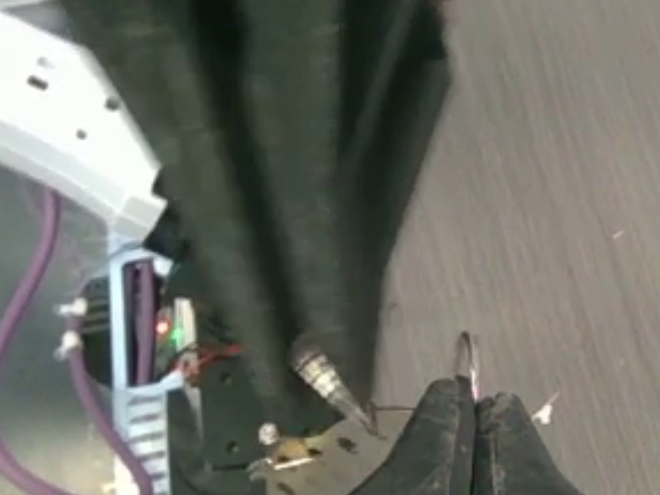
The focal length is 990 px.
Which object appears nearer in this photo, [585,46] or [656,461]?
[656,461]

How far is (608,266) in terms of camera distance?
1.841ft

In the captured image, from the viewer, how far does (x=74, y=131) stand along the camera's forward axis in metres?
0.436

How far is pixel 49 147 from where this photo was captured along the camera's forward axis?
17.12 inches

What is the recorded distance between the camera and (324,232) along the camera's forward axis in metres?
0.168

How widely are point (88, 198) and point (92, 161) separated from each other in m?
0.027

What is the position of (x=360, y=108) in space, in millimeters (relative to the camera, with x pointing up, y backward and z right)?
(24, -172, 6)

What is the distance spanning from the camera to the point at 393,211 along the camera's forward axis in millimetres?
191

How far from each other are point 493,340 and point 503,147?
13.1 cm

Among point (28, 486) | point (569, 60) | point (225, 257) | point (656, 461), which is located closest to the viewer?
point (225, 257)

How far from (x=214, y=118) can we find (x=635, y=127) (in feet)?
1.611

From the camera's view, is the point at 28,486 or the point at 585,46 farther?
the point at 585,46

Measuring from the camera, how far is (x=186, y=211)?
0.170 meters

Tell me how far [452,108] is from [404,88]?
0.446m

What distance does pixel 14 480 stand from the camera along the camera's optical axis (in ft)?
1.786

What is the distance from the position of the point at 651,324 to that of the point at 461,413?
0.443 metres

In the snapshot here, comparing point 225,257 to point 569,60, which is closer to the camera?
point 225,257

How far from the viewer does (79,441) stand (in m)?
0.553

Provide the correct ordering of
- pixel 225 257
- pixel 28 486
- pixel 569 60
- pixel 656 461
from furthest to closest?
pixel 569 60
pixel 28 486
pixel 656 461
pixel 225 257

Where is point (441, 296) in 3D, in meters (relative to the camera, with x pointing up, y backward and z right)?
(-0.028, -0.567, 0.065)

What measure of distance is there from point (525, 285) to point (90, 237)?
0.259m

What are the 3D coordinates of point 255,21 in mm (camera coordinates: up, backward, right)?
(35, -160, -11)

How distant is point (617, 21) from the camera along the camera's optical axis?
65.0cm
